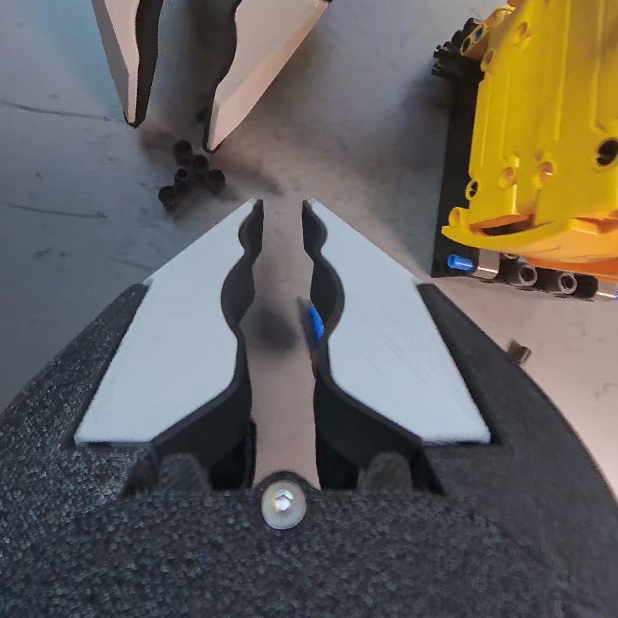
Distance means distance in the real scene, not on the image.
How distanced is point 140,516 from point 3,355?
4.73 inches

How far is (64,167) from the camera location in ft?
0.450

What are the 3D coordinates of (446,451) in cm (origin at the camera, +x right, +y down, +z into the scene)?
(2.1, 2.0, 6.8)

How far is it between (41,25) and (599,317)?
0.264 metres

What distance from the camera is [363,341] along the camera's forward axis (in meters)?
0.083

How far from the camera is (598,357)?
19.5 cm

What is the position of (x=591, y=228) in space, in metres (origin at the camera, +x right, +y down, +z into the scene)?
(0.060, -0.019, 0.088)

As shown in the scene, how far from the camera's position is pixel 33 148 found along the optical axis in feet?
0.440

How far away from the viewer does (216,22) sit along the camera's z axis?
14.5 cm

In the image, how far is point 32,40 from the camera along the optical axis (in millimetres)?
130

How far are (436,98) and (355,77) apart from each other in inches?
1.50

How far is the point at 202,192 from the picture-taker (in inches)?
5.88

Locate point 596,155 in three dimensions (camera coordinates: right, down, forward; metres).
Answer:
(0.059, -0.033, 0.082)

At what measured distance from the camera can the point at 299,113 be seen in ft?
0.510

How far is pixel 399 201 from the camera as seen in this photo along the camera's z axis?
16.8 cm
